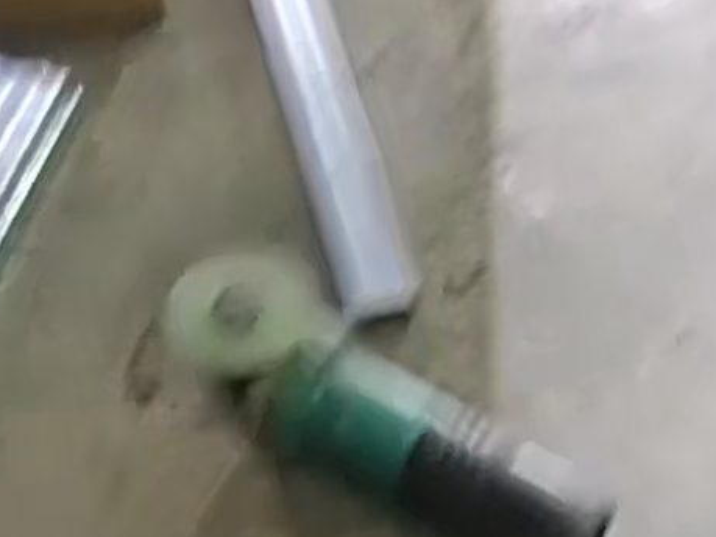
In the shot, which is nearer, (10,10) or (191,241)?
(191,241)

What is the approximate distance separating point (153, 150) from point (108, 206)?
0.060 m

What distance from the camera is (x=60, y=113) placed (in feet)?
2.989

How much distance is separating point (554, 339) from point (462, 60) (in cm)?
83.6

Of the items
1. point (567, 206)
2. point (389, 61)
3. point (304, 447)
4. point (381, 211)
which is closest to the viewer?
point (304, 447)

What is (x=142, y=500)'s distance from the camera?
2.391ft

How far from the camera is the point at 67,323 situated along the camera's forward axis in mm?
811

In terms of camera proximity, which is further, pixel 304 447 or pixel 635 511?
pixel 635 511

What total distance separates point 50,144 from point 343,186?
8.69 inches

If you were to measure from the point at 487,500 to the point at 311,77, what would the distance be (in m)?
0.406

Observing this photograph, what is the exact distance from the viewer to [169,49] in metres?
0.958

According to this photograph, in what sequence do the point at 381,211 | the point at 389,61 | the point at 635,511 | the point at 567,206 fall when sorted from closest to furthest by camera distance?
1. the point at 381,211
2. the point at 389,61
3. the point at 635,511
4. the point at 567,206

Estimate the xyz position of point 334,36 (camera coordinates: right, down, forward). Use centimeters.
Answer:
(-1.9, -18.7, 97.7)

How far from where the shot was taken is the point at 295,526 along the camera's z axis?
693 millimetres

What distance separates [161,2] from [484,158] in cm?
32.1

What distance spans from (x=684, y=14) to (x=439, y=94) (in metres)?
1.388

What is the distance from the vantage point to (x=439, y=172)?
86.8 cm

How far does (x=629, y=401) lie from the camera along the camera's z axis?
5.525 feet

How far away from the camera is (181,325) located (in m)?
0.704

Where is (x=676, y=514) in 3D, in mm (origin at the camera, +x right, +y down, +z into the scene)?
(412, 317, 1606)

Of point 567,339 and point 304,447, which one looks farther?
point 567,339

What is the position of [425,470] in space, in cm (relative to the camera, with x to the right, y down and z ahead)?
(3.7, 11.1, 68.1)

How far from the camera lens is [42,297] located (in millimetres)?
821
